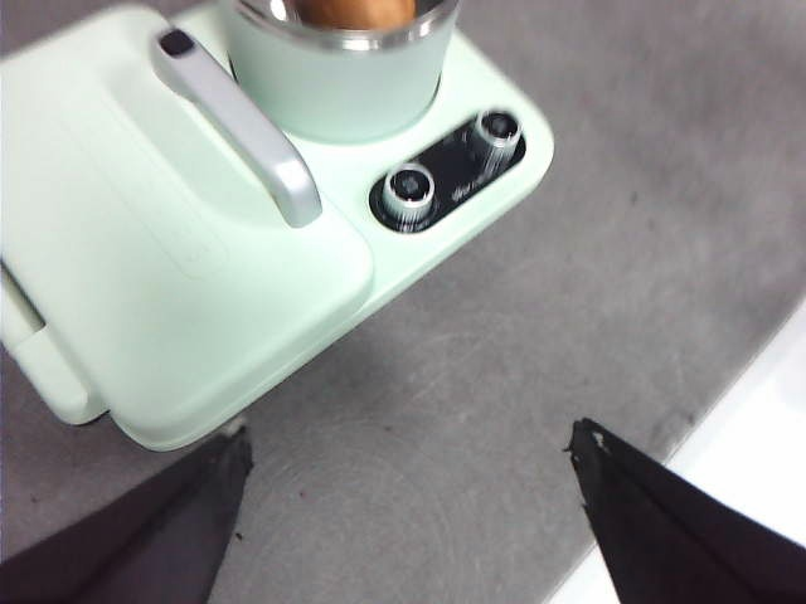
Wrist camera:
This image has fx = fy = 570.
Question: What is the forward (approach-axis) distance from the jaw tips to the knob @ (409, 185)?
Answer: Roughly 269mm.

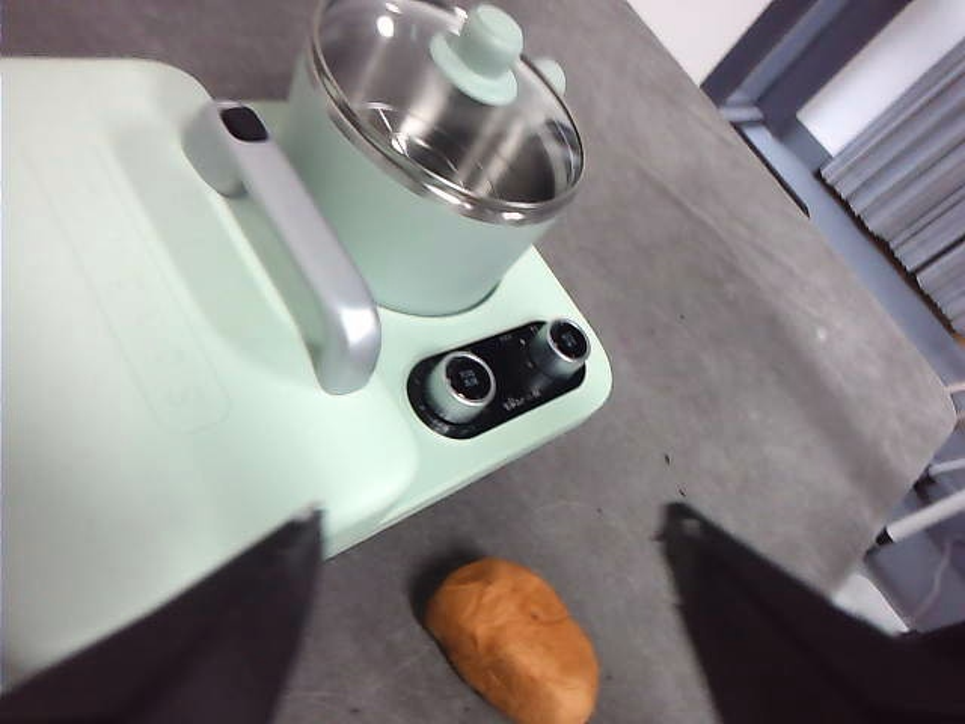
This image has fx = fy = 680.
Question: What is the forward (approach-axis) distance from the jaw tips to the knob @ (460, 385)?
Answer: Roughly 214mm.

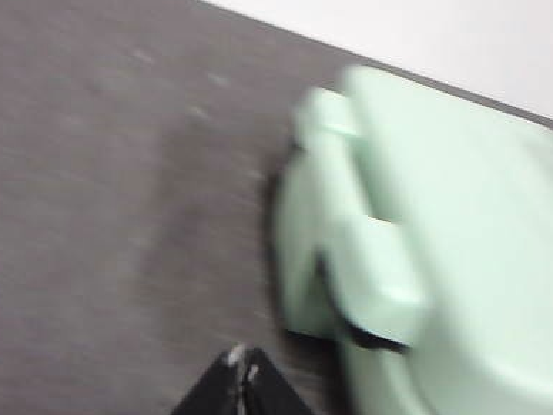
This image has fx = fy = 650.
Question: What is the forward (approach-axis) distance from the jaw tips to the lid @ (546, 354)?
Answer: Roughly 80mm.

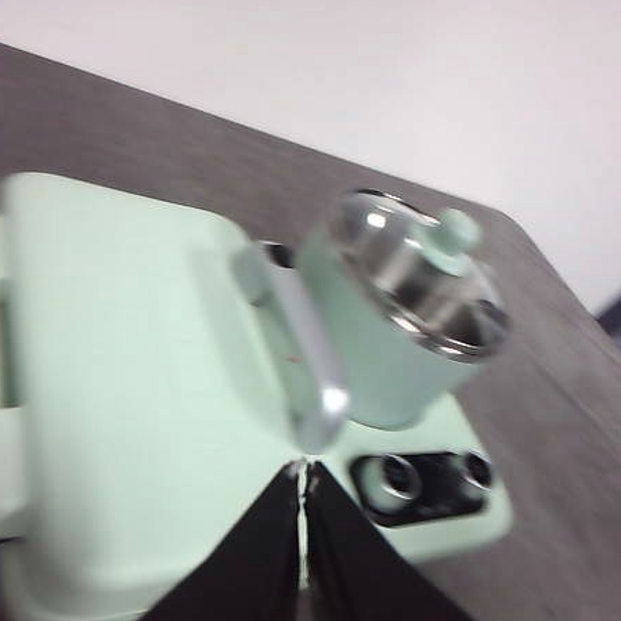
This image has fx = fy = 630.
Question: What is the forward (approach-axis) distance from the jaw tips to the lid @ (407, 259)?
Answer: Roughly 320mm.

